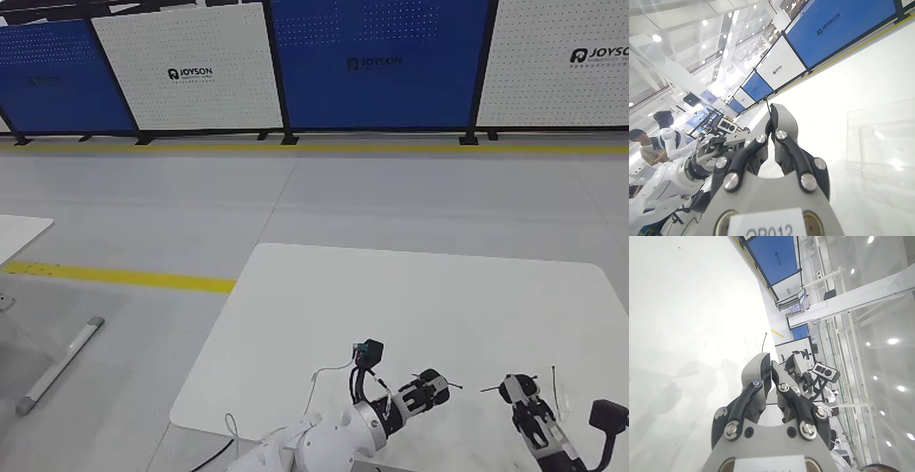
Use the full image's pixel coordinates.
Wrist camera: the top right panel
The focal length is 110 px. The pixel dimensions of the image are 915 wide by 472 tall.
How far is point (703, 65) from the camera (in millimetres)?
6245

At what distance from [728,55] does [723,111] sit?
409.9cm

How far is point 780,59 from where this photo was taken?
8.293ft

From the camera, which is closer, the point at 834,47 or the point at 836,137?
the point at 836,137

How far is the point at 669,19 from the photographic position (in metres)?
4.139

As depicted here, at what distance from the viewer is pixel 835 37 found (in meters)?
1.833

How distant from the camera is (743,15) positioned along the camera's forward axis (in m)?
6.208

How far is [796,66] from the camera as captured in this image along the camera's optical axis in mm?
2491

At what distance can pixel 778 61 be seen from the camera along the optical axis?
8.501ft

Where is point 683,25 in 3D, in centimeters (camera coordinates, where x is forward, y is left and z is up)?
(443.8, 408.1, 390.0)

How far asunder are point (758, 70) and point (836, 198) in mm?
3259

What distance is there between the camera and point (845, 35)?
5.766 ft

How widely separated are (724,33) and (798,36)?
650.9 cm

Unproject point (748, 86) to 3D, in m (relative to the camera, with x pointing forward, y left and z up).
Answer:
(3.682, 0.916, 0.965)

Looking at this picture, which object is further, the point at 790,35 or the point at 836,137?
the point at 790,35

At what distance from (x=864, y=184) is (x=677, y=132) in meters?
1.938

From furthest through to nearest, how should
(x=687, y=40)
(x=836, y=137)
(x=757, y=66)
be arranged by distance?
(x=687, y=40), (x=757, y=66), (x=836, y=137)
